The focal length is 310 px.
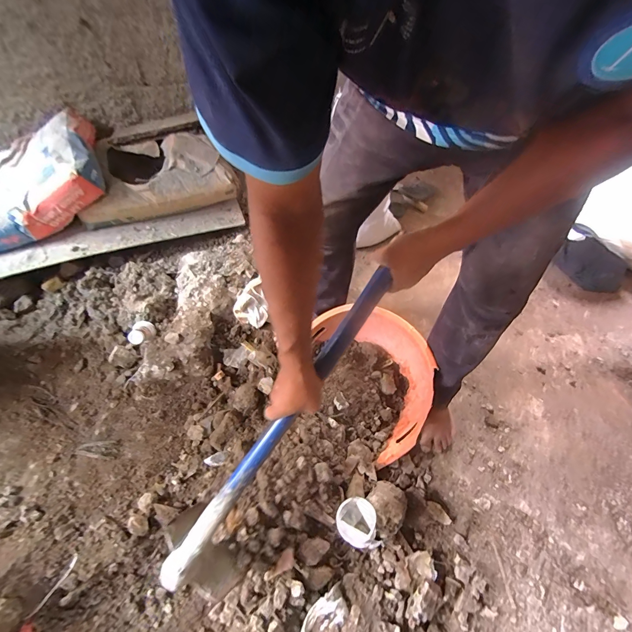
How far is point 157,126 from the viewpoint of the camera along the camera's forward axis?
1.160 metres

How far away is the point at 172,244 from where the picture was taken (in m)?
1.224

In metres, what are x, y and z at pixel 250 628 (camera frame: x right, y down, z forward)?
(-0.127, 0.607, 0.606)

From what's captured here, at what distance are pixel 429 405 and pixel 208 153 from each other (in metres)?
1.103

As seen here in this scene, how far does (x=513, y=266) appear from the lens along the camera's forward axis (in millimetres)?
530

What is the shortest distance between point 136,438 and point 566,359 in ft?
4.475

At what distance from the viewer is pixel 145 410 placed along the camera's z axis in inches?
34.72

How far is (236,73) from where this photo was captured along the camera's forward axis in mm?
198

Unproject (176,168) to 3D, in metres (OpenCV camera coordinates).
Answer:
(-0.491, -0.518, 1.095)

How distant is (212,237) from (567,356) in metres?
1.345

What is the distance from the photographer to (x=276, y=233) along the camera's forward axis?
13.67 inches

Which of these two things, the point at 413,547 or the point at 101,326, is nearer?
the point at 413,547

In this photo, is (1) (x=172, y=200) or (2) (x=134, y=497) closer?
(2) (x=134, y=497)

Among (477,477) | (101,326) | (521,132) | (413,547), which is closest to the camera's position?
(521,132)

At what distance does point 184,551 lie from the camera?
548 mm

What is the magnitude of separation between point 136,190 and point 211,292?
1.482 ft

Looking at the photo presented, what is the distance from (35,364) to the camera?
993 mm

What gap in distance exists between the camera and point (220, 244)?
3.974ft

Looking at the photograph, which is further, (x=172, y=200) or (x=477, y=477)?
(x=172, y=200)

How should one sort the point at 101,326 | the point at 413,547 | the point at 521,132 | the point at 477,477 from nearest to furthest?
the point at 521,132 → the point at 413,547 → the point at 477,477 → the point at 101,326

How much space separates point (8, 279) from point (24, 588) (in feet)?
2.936

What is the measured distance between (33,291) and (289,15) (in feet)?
4.272

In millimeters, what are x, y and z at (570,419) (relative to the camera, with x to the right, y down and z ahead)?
(764, 309, 935)
